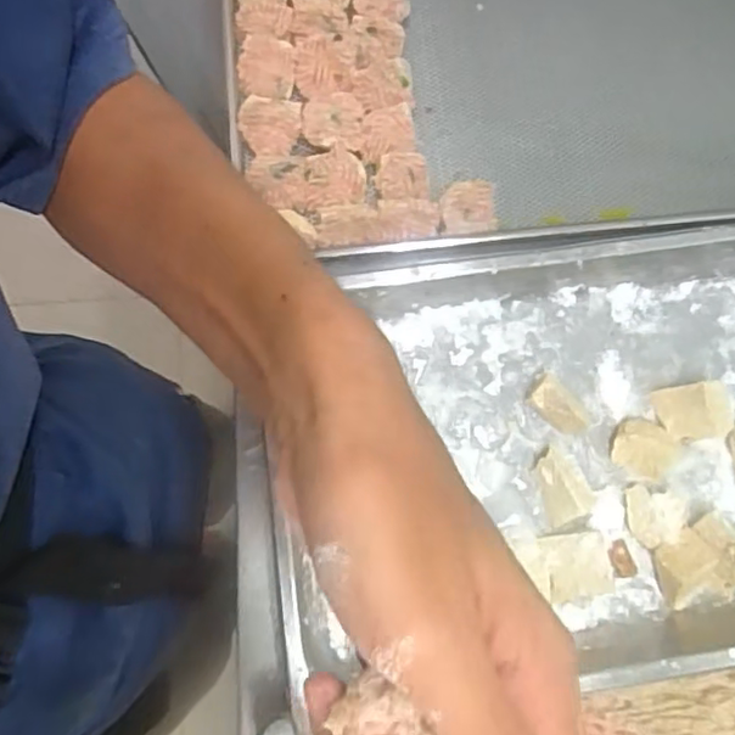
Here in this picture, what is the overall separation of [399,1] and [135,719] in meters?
0.65

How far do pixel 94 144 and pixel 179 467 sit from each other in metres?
0.30

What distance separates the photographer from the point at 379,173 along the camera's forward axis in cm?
62.4

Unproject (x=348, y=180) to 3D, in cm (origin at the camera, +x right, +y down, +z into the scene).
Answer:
(-1.5, -16.6, 61.9)

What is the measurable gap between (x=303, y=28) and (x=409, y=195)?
0.18 meters

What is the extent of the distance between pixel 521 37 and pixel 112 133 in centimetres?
50.3

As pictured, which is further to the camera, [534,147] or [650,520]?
[534,147]

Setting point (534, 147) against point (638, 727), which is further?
point (534, 147)

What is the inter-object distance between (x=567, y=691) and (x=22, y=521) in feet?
0.98

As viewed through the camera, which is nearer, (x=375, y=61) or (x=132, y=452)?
(x=132, y=452)

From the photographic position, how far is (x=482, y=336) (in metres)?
0.63

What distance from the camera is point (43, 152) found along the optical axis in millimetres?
313

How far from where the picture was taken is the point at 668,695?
0.57 m

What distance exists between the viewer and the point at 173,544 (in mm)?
538

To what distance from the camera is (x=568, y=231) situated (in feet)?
2.01

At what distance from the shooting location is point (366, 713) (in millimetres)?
216

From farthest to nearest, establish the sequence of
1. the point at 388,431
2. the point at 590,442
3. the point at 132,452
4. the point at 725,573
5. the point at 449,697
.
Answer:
the point at 590,442
the point at 725,573
the point at 132,452
the point at 388,431
the point at 449,697

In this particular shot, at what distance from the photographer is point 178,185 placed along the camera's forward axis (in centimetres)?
28.7

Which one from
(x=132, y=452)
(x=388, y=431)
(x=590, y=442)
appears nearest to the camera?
(x=388, y=431)

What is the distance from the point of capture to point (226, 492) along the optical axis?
0.80 meters

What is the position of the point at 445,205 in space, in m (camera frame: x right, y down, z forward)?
(0.068, -0.142, 0.605)

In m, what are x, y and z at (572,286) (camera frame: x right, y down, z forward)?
(0.178, -0.074, 0.618)

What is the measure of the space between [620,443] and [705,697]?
0.620 feet
